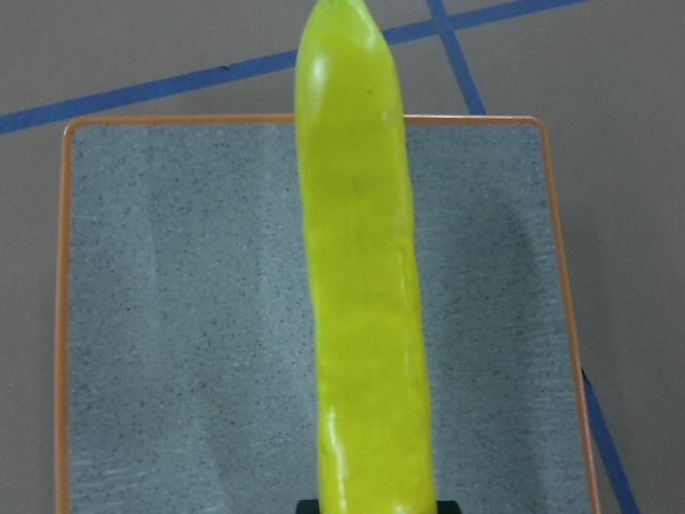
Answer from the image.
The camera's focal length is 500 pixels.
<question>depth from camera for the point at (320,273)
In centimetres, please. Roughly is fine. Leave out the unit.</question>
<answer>15</answer>
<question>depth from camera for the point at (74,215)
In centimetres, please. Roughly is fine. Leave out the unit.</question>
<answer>19</answer>
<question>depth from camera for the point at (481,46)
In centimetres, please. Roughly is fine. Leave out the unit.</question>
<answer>31</answer>
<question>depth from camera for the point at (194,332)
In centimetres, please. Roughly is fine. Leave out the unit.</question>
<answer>20</answer>
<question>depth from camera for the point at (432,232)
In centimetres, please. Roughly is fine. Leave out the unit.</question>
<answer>23</answer>
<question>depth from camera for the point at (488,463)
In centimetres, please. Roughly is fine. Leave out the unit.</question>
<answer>21</answer>
